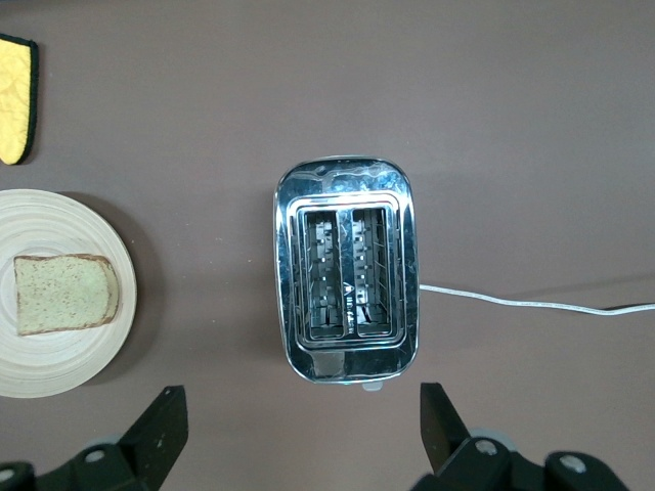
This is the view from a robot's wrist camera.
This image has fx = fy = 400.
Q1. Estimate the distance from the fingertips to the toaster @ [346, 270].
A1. ~10.7 inches.

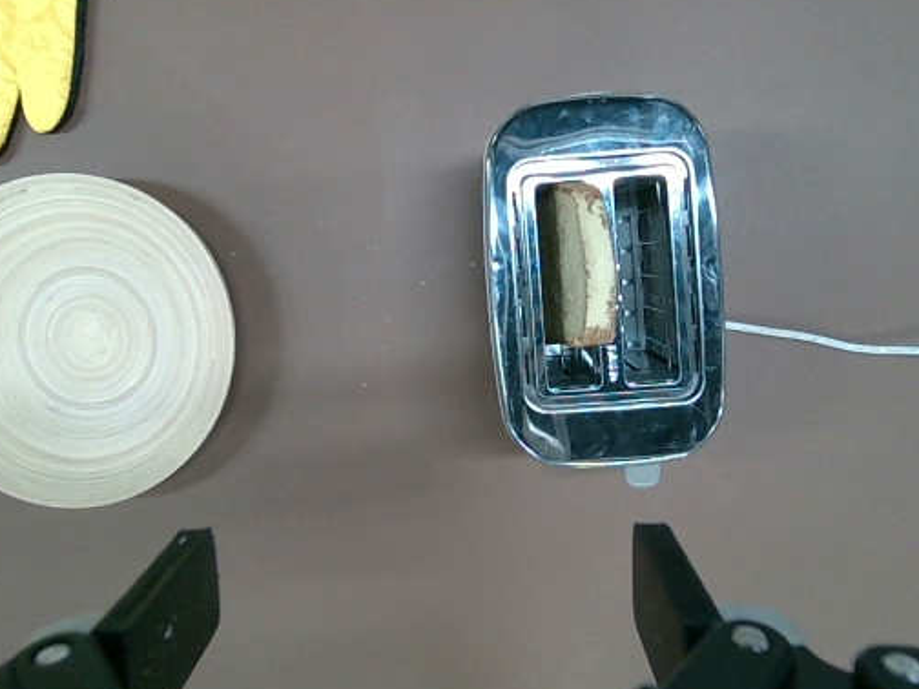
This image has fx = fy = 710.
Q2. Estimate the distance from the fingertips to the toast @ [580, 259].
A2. ~11.6 inches.

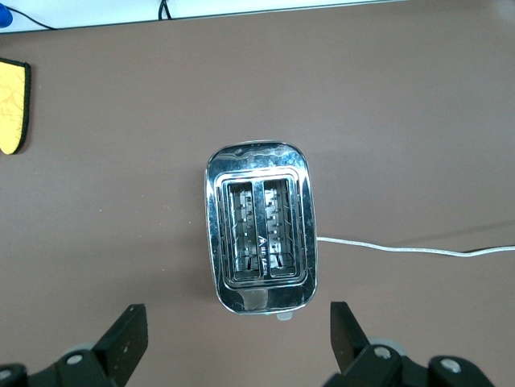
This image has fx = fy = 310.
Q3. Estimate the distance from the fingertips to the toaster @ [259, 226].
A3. ~11.2 inches.

